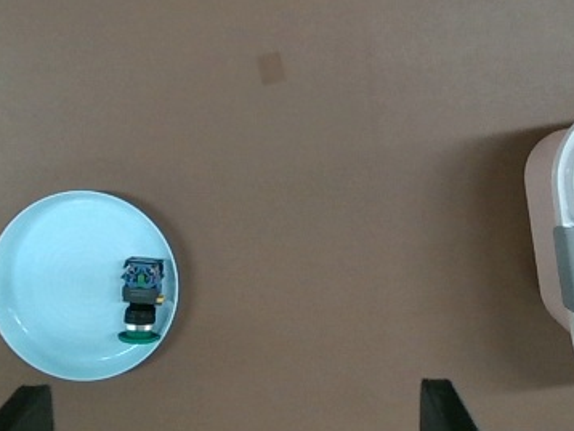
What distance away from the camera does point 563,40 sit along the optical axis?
1.932 ft

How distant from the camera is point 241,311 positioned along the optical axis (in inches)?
24.43

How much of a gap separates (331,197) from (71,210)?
9.97 inches

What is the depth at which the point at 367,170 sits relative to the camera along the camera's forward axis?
604mm

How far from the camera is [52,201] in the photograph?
1.948ft

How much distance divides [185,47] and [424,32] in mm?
231

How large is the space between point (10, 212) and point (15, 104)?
10.6cm

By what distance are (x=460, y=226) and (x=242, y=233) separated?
0.697ft

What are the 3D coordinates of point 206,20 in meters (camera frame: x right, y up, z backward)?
(-0.078, 0.189, -0.585)

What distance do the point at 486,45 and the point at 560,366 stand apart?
0.323m

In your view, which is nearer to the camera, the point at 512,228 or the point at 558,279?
the point at 558,279

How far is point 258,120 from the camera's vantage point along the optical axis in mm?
598

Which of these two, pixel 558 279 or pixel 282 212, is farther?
pixel 282 212

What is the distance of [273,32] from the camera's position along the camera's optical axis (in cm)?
58.7

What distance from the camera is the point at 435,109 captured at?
59.7 cm

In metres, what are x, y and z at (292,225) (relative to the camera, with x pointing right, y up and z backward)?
(0.005, -0.009, -0.610)

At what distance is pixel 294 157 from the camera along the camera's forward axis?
602mm

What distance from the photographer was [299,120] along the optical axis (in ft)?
1.961

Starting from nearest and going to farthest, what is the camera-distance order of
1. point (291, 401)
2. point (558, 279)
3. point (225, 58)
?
point (558, 279) < point (225, 58) < point (291, 401)

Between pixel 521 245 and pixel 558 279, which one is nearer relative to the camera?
pixel 558 279

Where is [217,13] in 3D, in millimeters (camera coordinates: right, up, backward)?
(-67, 195, -585)

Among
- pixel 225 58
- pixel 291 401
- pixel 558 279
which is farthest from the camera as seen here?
pixel 291 401

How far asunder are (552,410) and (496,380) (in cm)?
6.4
